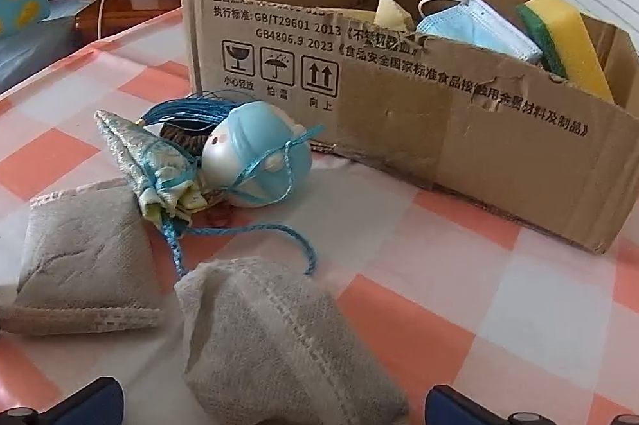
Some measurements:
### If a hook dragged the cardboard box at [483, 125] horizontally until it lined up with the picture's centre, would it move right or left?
left

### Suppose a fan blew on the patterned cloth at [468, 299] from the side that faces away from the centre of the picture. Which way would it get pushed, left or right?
left

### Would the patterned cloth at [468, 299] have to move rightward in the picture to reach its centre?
no

